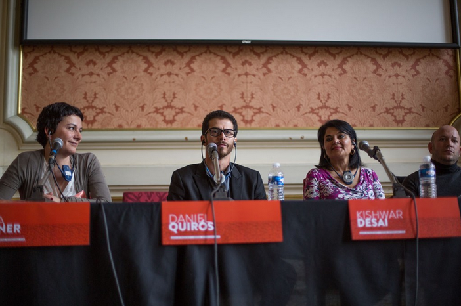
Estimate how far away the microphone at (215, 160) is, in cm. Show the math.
Opposite edges: (210, 142), (220, 184)
Physical size across the view ~ 16.5 cm
Apparent size = sqrt((220 - 210)**2 + (184 - 142)**2) = 43 px
Focal length ~ 420 px
Distance = focal length * physical size / apparent size = 420 * 16.5 / 43 = 161.2 cm
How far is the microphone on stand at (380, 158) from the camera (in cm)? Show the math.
Opposite edges: (363, 140), (403, 197)
Physical size across the view ~ 28.0 cm
Apparent size = sqrt((403 - 363)**2 + (197 - 140)**2) = 70 px
Distance = focal length * physical size / apparent size = 420 * 28.0 / 70 = 168.0 cm
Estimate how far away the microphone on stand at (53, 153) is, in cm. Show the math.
Opposite edges: (59, 138), (36, 201)
Physical size across the view ~ 26.0 cm
Apparent size = sqrt((59 - 36)**2 + (201 - 138)**2) = 67 px
Distance = focal length * physical size / apparent size = 420 * 26.0 / 67 = 163.0 cm
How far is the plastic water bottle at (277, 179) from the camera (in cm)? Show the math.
Opposite edges: (276, 162), (275, 200)
Physical size across the view ~ 20.8 cm
Apparent size = sqrt((276 - 275)**2 + (200 - 162)**2) = 38 px
Distance = focal length * physical size / apparent size = 420 * 20.8 / 38 = 229.9 cm
